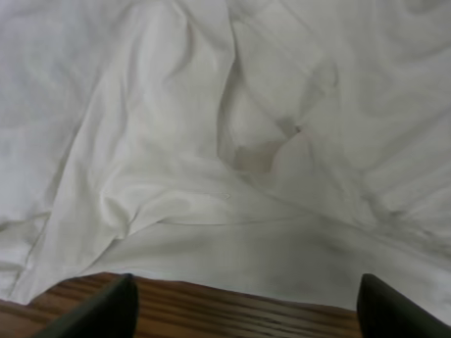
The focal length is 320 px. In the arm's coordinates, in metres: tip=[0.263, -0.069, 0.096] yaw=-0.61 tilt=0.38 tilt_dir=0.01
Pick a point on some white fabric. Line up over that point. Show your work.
White fabric: at (266, 147)
Spot straight below the gripper: (194, 190)
Error right in the image ≈ 0.046 m
Error up in the image ≈ 0.026 m
Image right, in the arm's axes = (cos(yaw), sin(yaw)) = (cos(-0.61), sin(-0.61)) = (0.820, -0.573)
Image up, in the arm's axes = (-sin(yaw), cos(yaw)) = (0.573, 0.820)
Move = error right × image right + error up × image up = 0.046 × (0.820, -0.573) + 0.026 × (0.573, 0.820) = (0.053, -0.005) m
New position = tip + move = (0.263, -0.069) + (0.053, -0.005) = (0.316, -0.074) m
Length of the move = √(0.053² + (-0.005)²) = 0.053 m
Lined up before moving (within 0.02 m)? 0.053 ≥ 0.02, so no
